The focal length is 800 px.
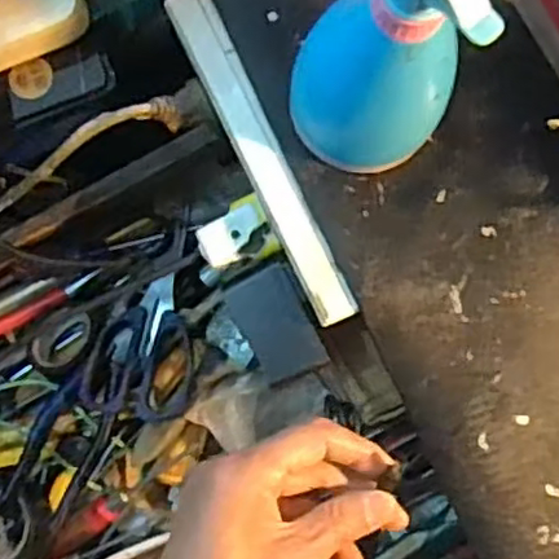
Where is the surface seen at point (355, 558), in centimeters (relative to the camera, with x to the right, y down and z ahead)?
(3.8, 13.9, 41.1)

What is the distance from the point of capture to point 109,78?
1.609ft

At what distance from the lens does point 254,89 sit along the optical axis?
47.4 cm

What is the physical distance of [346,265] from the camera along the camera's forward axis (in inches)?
18.19

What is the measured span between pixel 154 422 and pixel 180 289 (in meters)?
0.103

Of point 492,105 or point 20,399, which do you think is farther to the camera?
point 20,399

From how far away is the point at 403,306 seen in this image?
46.1 centimetres

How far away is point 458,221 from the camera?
1.534 feet

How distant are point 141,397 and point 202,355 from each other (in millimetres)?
52

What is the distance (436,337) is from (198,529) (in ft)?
0.574

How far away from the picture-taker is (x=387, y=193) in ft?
1.528

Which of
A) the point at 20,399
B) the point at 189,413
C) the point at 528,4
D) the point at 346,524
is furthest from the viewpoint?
the point at 20,399

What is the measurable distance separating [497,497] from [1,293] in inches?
16.36

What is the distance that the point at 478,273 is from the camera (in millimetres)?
465

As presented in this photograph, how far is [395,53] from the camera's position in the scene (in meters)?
0.338

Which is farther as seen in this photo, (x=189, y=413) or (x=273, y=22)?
(x=189, y=413)

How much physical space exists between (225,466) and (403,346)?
0.136m

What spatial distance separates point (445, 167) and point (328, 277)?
9.5 cm

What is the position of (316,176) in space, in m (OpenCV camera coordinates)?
(0.021, -0.060, 0.465)

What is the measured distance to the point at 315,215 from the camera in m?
0.464

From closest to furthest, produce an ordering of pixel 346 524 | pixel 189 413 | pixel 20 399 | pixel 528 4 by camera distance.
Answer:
pixel 346 524, pixel 528 4, pixel 189 413, pixel 20 399

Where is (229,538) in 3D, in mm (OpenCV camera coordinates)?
(-22, 116, 367)

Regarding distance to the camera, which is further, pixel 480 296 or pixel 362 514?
pixel 480 296
